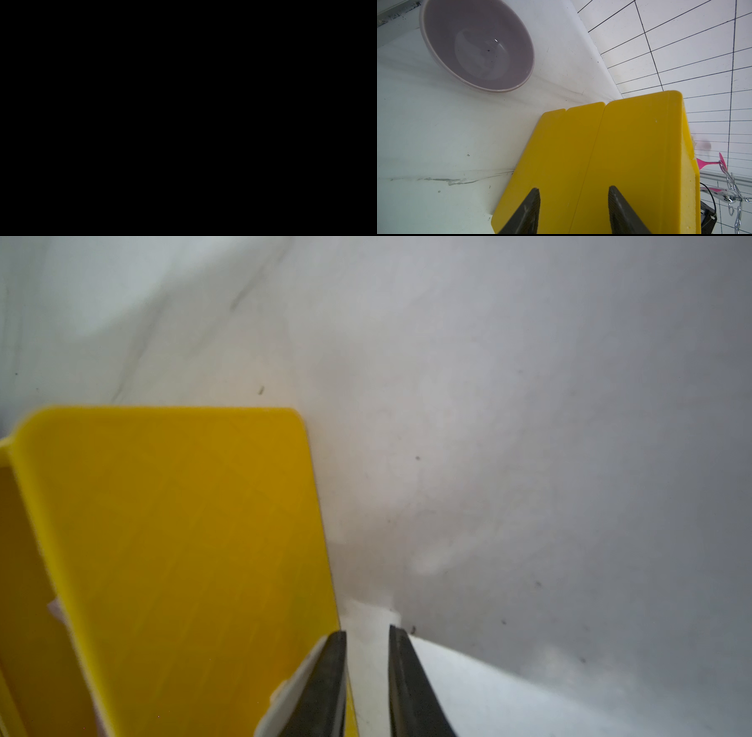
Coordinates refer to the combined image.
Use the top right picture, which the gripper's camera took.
1. Tell me how far into the scene the surface at <587, 12> sits, measured from the camera.
A. 36.8 cm
B. 71.9 cm
A
2. Estimate the distance from the camera to the surface at <555, 34>.
A. 58.9 cm
B. 31.0 cm
B
3. Length of the straight line joining the empty lilac bowl seen at <474, 40> and the surface at <698, 84>?
A. 33.4 cm
B. 57.3 cm
B
4. depth of the empty lilac bowl seen at <474, 40>
A. 11.3 cm
B. 18.9 cm
B
